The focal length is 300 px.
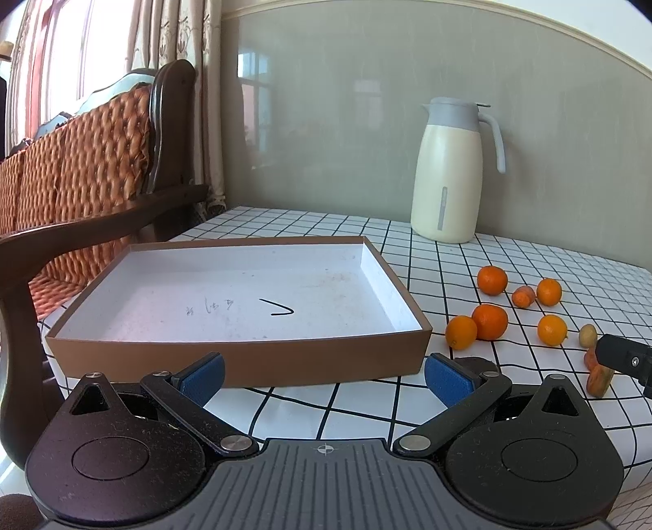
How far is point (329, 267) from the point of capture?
40.2 centimetres

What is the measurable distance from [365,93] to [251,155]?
1.045 feet

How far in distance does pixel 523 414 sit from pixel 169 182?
74.2cm

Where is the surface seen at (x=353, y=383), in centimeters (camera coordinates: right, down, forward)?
(2.2, 8.0, 23.1)

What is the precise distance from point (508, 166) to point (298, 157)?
48.8 cm

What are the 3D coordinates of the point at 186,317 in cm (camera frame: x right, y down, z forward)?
(-14.8, 3.8, 29.8)

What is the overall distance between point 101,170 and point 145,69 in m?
0.306

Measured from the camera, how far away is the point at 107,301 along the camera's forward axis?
0.936 feet

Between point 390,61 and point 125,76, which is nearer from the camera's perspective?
point 390,61

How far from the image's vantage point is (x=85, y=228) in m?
0.371

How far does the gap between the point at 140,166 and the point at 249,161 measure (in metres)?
0.274

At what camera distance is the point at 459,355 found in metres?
0.258

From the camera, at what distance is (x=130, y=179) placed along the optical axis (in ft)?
1.848

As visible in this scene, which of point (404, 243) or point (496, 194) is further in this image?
point (496, 194)

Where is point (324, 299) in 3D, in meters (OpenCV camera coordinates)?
(-0.002, 0.020, 0.342)

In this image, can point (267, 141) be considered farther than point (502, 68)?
Yes

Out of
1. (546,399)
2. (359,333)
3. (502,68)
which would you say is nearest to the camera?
(546,399)

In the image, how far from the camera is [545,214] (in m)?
0.559

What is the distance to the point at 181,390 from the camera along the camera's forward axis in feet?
0.298

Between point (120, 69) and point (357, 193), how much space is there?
82.0 centimetres

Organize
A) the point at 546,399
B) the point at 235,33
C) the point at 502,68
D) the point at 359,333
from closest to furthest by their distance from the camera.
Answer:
1. the point at 546,399
2. the point at 359,333
3. the point at 502,68
4. the point at 235,33

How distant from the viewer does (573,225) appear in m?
0.542

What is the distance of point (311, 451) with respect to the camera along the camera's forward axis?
0.190 feet
